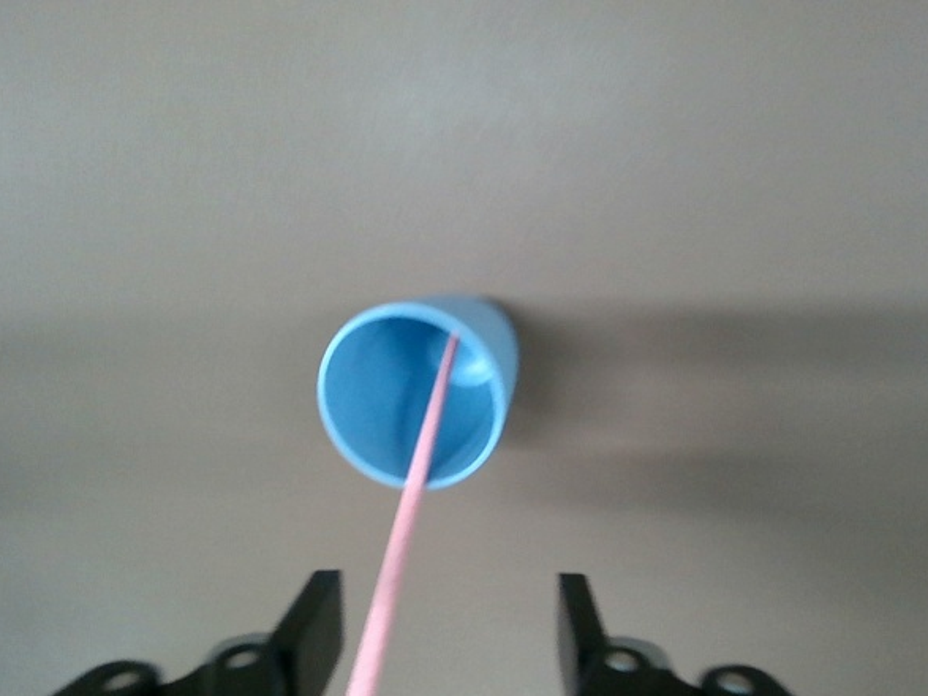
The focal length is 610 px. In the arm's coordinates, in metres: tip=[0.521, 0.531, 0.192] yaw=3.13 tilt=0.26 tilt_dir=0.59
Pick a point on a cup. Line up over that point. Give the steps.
Cup: pixel (365, 397)
Going straight down, the gripper lands at: (543, 400)
Error right in the picture: about -0.074 m
Error up in the picture: about 0.020 m
Picture right, in the arm's axes = (cos(yaw), sin(yaw)) = (cos(3.13), sin(3.13)) = (-1.000, 0.012)
Picture up, in the arm's axes = (-sin(yaw), cos(yaw)) = (-0.012, -1.000)
Move = error right * picture right + error up * picture up = -0.074 * (-1.000, 0.012) + 0.020 * (-0.012, -1.000) = (0.074, -0.021) m
Goal = tip + move = (0.521, 0.531) + (0.074, -0.021) = (0.595, 0.510) m
Length of the move = sqrt(0.074^2 + (-0.021)^2) = 0.077 m
Lined up before the move (within 0.02 m)? 0.077 >= 0.02, so no
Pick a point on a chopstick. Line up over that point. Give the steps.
Chopstick: pixel (403, 540)
Going straight down, the gripper lands at: (543, 400)
Error right in the picture: about -0.033 m
Error up in the picture: about -0.011 m
Picture right, in the arm's axes = (cos(yaw), sin(yaw)) = (cos(3.13), sin(3.13)) = (-1.000, 0.012)
Picture up, in the arm's axes = (-sin(yaw), cos(yaw)) = (-0.012, -1.000)
Move = error right * picture right + error up * picture up = -0.033 * (-1.000, 0.012) + (-0.011) * (-0.012, -1.000) = (0.033, 0.011) m
Goal = tip + move = (0.521, 0.531) + (0.033, 0.011) = (0.554, 0.542) m
Length of the move = sqrt(0.033^2 + 0.011^2) = 0.035 m
Lined up before the move (within 0.02 m)? 0.035 >= 0.02, so no
